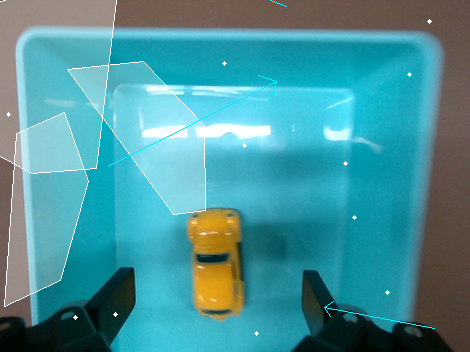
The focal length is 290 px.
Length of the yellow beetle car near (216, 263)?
0.102 metres

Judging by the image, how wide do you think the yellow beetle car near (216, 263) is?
0.043 metres

